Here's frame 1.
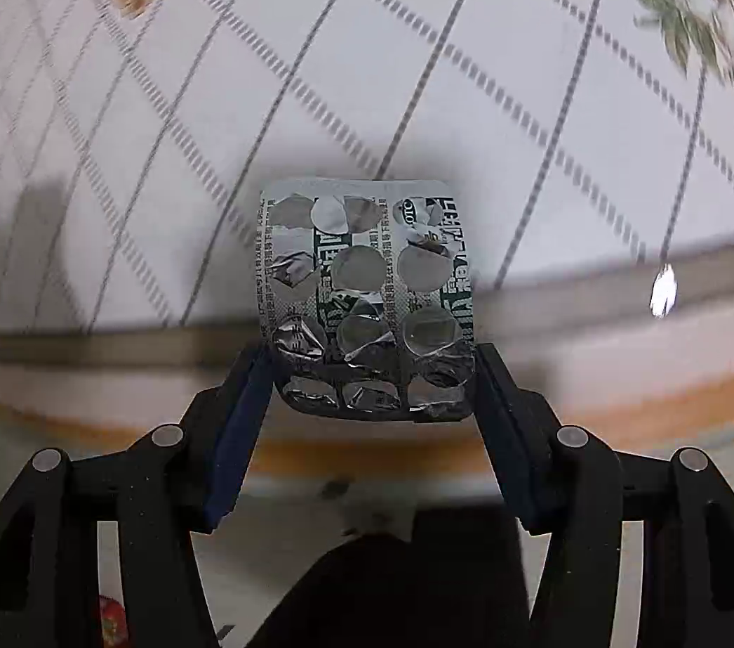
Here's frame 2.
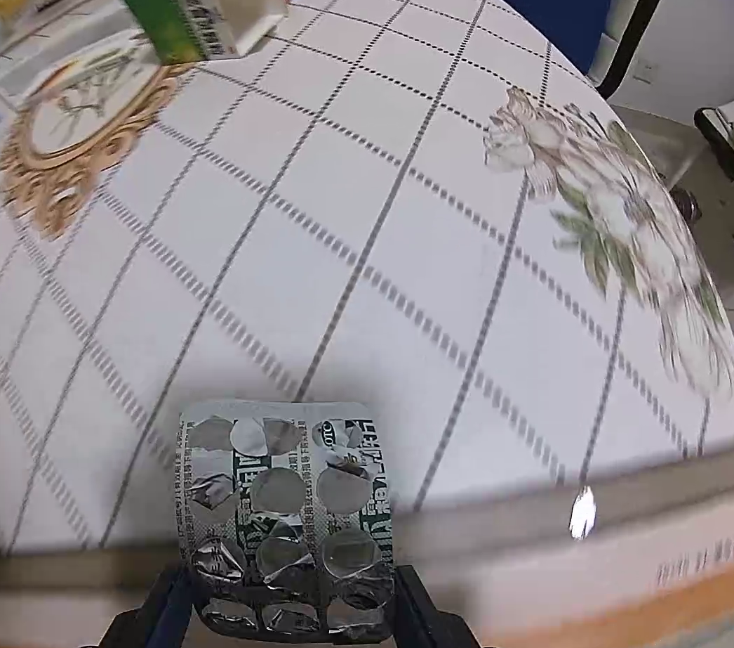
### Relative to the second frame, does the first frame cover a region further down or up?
down

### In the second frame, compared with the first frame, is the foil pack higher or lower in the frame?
lower

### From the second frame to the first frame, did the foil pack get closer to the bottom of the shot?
no

